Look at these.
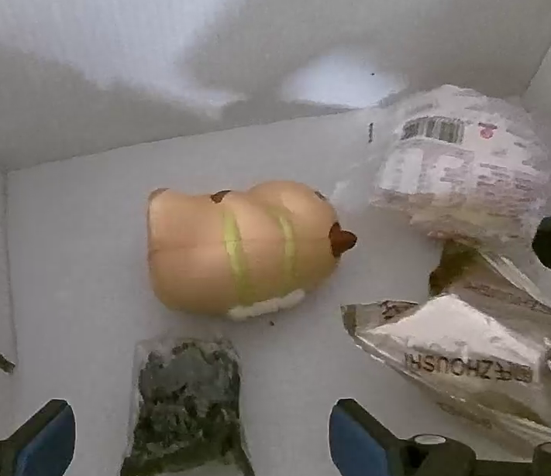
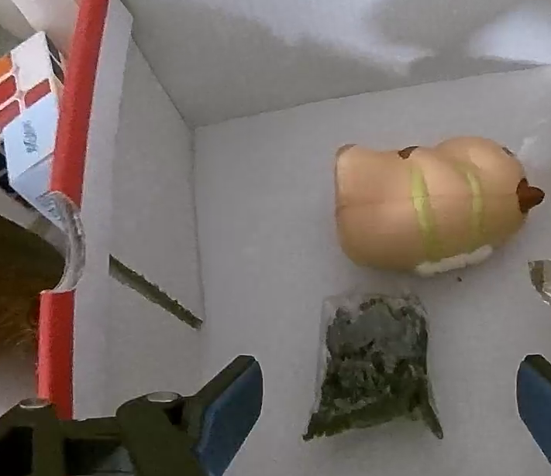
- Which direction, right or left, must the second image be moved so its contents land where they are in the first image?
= left
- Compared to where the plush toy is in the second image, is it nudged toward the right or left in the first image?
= left
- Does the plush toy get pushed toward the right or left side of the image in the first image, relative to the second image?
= left
